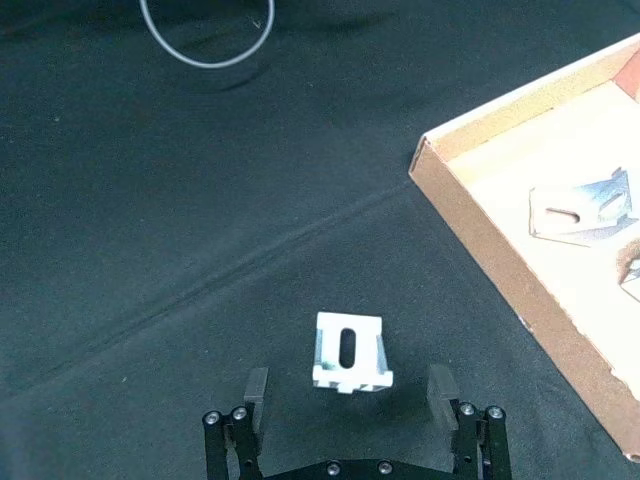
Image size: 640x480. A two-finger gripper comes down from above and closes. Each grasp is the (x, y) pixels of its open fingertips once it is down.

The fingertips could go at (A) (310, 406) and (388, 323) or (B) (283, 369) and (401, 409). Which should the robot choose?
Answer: B

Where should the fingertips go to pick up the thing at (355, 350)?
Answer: [[317, 295], [397, 437]]

